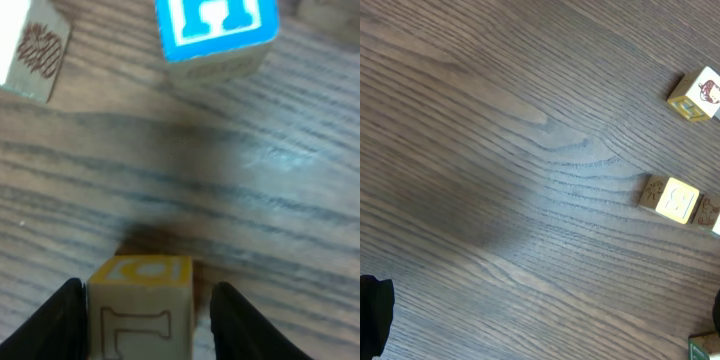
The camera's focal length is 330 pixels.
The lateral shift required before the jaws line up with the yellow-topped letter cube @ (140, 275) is 0.4cm to the left.
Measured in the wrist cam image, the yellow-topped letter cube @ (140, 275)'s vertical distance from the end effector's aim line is 0.7cm up.
